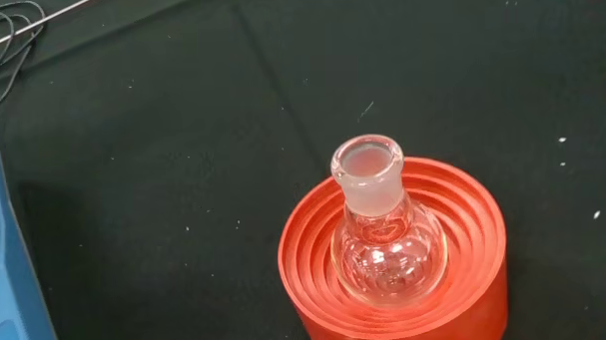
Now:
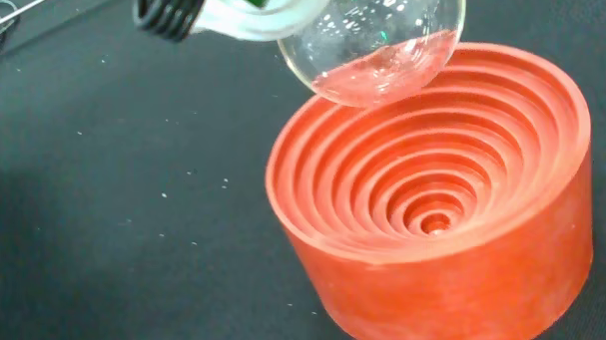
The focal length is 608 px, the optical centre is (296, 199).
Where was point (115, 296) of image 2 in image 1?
[149, 314]
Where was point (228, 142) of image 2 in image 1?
[240, 185]
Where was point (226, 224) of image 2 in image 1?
[237, 262]
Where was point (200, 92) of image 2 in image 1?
[216, 133]
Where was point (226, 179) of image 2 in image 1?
[238, 221]
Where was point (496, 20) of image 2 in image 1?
[464, 103]
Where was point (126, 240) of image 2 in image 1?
[156, 266]
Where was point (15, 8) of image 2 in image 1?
[42, 12]
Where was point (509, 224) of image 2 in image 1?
[442, 320]
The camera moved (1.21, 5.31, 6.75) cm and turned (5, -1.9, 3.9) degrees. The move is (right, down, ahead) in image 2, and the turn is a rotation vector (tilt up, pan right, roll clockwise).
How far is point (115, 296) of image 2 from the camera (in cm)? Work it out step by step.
Match in image 1: (149, 314)
Lens distortion: small
Without the rotation = (149, 314) rotated by (-5, 1.9, -3.9) degrees = (177, 378)
Shift in y = 378 - 296 = 82 px
Pixels from centre = 378 - 199 = 179 px
Depth = (focal length · move down - pixels from centre · move ahead) / shift = (608 · 5.31 - 179 · 6.75) / 82 = (3228.48 - 1208.25) / 82 = 2020.23 / 82 = 24.6 cm
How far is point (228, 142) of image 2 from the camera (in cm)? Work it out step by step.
Match in image 1: (240, 185)
Lens distortion: small
Without the rotation = (240, 185) rotated by (-5, 1.9, -3.9) degrees = (261, 241)
Shift in y = 241 - 142 = 99 px
Pixels from centre = 241 - 199 = 42 px
Depth = (focal length · move down - pixels from centre · move ahead) / shift = (608 · 5.31 - 42 · 6.75) / 99 = (3228.48 - 283.5) / 99 = 2944.98 / 99 = 29.7 cm
